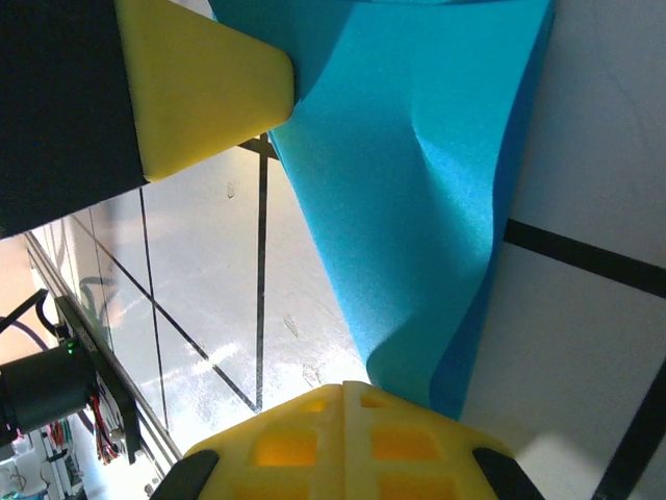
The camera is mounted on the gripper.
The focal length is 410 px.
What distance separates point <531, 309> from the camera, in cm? 7
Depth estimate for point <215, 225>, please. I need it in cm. 15
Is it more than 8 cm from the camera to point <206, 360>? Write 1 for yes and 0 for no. 1
